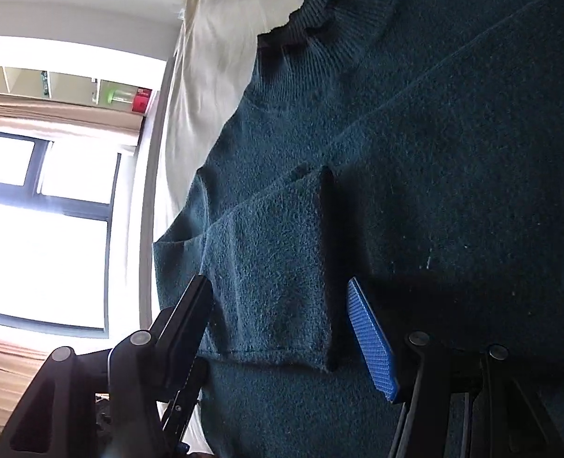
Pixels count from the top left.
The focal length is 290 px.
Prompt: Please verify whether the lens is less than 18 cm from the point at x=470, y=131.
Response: yes

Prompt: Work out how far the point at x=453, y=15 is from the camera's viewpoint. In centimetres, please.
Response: 8.9

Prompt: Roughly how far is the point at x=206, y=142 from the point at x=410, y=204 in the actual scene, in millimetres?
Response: 307

